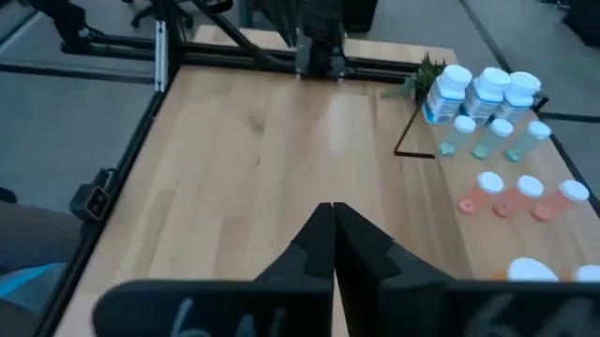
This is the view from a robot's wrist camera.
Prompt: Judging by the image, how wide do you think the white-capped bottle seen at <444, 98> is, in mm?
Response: about 51 mm

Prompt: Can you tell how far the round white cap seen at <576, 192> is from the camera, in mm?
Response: about 352 mm

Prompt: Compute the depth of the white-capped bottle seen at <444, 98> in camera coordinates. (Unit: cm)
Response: about 45.2 cm

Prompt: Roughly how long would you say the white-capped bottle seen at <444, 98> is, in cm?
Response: about 9.0 cm

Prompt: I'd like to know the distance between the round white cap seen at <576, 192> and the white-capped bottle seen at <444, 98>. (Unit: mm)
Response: about 196 mm

